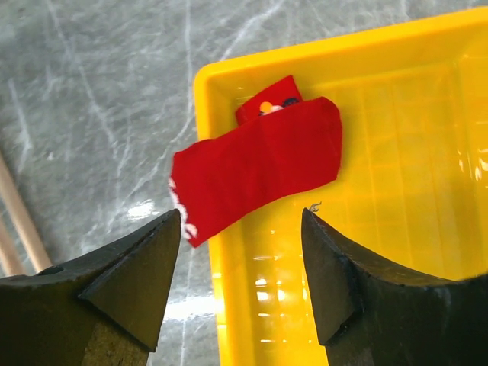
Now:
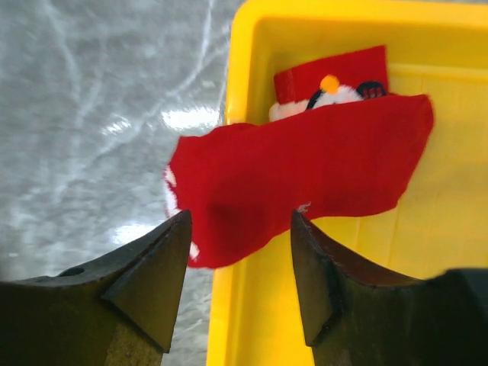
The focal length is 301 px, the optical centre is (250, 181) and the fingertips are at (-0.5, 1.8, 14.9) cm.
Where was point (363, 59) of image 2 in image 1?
[280, 86]
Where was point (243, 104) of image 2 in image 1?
[207, 130]
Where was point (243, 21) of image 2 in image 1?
[198, 82]
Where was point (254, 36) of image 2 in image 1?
[206, 89]
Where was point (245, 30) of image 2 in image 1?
[200, 87]
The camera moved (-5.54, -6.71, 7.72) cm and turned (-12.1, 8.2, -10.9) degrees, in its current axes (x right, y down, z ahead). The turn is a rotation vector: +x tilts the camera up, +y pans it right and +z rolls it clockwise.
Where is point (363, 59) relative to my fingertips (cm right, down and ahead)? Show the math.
In image 1: (280, 86)
Lens distortion: small
Corrected for the turn = (280, 86) rotated by (12.1, -8.2, 10.9) degrees = (263, 16)
Disparity in x = 263 - 363 = -100 px
Pixels from centre = 263 - 250 = 13 px
Depth = (focal length * move right - pixels from centre * move ahead) / disparity = (301 * (-5.54) - 13 * 7.72) / (-100) = (-1667.54 - 100.36) / (-100) = -1767.9 / (-100) = 17.7 cm
Right of the camera = (x - centre x) * depth / focal length = (363 - 250) * 17.7 / 301 = 6.6 cm
Down from the camera = (y - centre y) * depth / focal length = (59 - 181) * 17.7 / 301 = -7.2 cm
From the fingertips = (right, down, depth) - fingertips = (6.6, -7.2, 17.7) - (-0.5, 1.8, 14.9) = (7.1, -9.0, 2.8) cm
Between the fingers? no
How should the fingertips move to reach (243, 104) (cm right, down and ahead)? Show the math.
In image 1: (207, 130)
Lens distortion: small
Corrected for the turn = (207, 130) rotated by (12.1, -8.2, 10.9) degrees = (176, 46)
Disparity in x = 176 - 243 = -67 px
Pixels from centre = 176 - 250 = -74 px
Depth = (focal length * move right - pixels from centre * move ahead) / disparity = (301 * (-5.54) - (-74) * 7.72) / (-67) = (-1667.54 - (-571.28)) / (-67) = -1096.26 / (-67) = 16.4 cm
Right of the camera = (x - centre x) * depth / focal length = (243 - 250) * 16.4 / 301 = -0.4 cm
Down from the camera = (y - centre y) * depth / focal length = (104 - 181) * 16.4 / 301 = -4.2 cm
From the fingertips = (right, down, depth) - fingertips = (-0.4, -4.2, 16.4) - (-0.5, 1.8, 14.9) = (0.1, -6.0, 1.5) cm
Between the fingers? no
